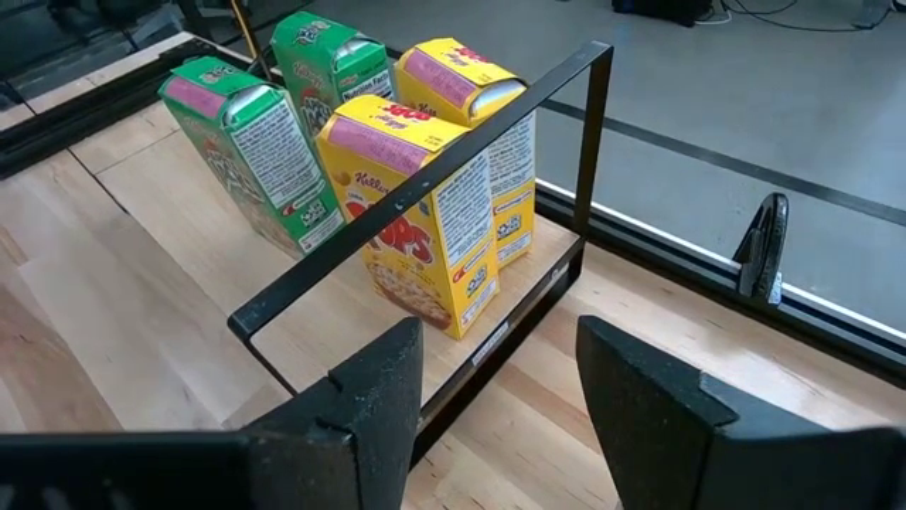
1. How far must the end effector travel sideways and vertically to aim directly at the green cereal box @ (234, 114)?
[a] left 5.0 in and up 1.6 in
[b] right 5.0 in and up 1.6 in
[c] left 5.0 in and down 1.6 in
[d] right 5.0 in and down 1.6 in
[a]
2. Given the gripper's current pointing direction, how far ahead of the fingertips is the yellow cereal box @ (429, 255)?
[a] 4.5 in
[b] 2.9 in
[a]
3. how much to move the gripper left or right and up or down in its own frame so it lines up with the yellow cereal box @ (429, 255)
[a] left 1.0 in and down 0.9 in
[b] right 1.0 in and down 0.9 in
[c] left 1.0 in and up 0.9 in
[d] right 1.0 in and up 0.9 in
[a]
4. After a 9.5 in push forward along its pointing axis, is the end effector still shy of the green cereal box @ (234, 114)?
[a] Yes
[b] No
[b]
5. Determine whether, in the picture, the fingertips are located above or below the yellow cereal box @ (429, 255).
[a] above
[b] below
[b]
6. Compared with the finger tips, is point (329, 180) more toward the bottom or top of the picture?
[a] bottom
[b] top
[b]
